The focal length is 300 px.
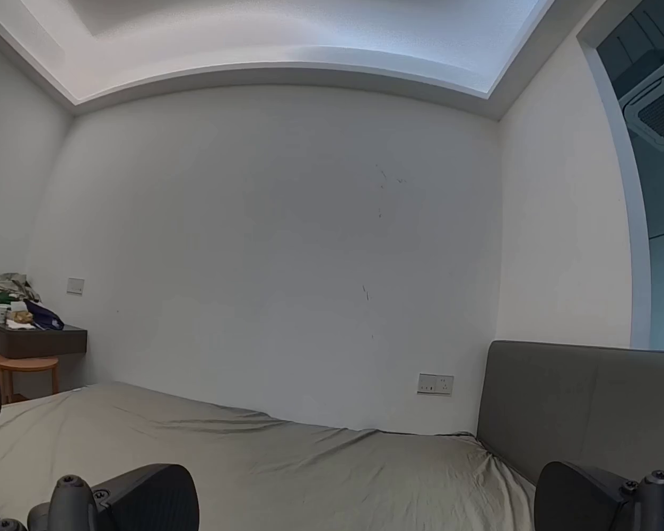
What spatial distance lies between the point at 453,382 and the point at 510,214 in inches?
35.81

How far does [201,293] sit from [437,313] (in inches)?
45.85

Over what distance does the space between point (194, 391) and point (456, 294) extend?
4.572 ft

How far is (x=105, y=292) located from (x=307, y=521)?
1.643m

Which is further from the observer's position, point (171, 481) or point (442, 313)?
point (442, 313)

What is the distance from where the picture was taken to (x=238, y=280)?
1.433m

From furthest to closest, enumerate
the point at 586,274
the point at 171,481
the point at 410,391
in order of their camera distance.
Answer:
the point at 410,391 → the point at 586,274 → the point at 171,481

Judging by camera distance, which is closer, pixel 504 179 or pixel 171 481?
pixel 171 481

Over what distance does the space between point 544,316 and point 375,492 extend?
88.8 centimetres

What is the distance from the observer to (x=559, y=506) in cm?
4.9

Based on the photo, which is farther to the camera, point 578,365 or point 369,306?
point 369,306

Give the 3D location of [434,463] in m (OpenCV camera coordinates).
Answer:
(0.368, 0.727, 0.898)

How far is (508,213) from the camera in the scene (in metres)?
1.381

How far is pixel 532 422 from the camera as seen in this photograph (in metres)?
0.778

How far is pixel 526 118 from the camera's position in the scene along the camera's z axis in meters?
1.250

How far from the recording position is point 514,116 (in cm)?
138.6

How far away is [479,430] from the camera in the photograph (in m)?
1.141

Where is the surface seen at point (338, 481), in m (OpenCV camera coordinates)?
(0.001, 0.642, 0.742)

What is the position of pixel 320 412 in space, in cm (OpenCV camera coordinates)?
(-6.6, 67.5, 128.2)

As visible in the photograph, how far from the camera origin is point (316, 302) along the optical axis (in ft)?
4.569

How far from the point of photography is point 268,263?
4.736 ft

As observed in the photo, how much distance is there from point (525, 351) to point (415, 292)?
58.3 cm

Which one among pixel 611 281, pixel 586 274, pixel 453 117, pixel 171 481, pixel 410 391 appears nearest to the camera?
pixel 171 481
